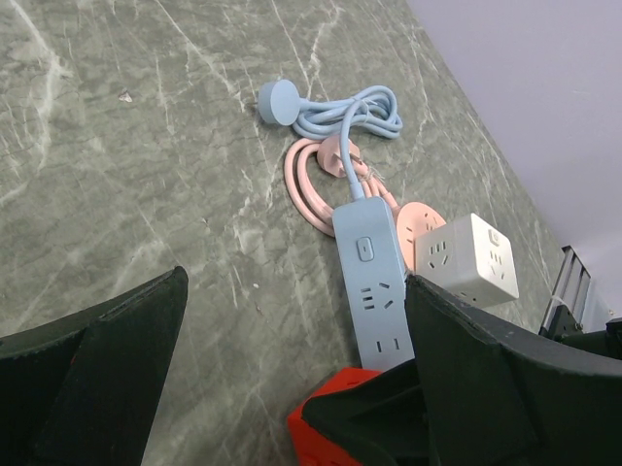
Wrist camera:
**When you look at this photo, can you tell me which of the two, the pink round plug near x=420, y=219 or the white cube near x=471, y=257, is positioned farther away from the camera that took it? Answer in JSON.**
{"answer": "pink round plug"}

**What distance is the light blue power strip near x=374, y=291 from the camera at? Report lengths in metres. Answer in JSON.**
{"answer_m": 0.274}

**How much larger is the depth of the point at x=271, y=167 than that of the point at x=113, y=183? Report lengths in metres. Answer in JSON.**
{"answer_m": 0.086}

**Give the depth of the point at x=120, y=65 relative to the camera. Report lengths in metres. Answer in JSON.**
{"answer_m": 0.268}

